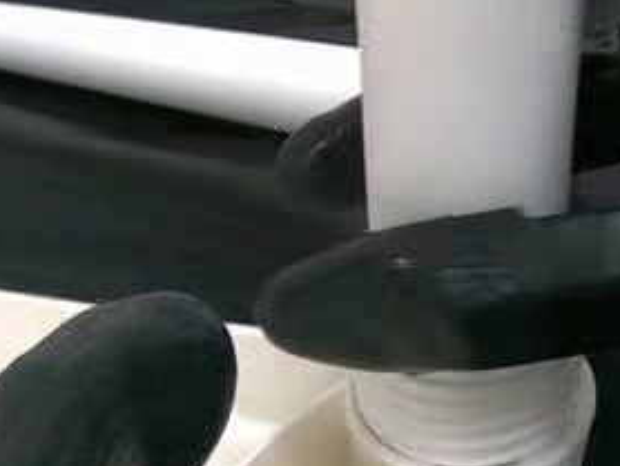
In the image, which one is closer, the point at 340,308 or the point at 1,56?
the point at 340,308

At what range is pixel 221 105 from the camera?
36.4cm

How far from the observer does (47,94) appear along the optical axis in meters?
0.422

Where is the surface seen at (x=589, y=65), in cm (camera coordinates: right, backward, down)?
(5.1, -16.2, -3.1)

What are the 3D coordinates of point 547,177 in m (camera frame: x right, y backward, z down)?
(0.040, -0.150, -0.009)

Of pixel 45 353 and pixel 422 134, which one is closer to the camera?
pixel 45 353

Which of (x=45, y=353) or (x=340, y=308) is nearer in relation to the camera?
(x=45, y=353)

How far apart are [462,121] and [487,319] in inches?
1.25

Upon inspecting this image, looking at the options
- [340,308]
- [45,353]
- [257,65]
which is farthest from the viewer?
[257,65]

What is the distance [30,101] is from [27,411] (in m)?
0.371

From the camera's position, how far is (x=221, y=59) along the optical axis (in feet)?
1.190

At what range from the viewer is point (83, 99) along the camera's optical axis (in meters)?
0.414

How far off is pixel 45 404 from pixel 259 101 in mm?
288

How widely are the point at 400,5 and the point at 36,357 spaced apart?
0.273ft

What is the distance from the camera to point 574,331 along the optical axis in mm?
137

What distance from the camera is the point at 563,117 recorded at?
0.148 metres

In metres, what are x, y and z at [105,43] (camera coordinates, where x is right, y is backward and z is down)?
(-0.085, -0.393, -0.080)

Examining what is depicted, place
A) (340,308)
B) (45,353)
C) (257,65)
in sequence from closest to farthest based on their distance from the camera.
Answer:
(45,353)
(340,308)
(257,65)

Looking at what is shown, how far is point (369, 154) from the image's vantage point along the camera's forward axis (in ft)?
0.519

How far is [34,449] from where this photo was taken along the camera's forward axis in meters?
0.067

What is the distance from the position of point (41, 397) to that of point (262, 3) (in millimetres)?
465

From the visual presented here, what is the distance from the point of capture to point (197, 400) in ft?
0.300

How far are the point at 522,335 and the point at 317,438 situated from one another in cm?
6.7
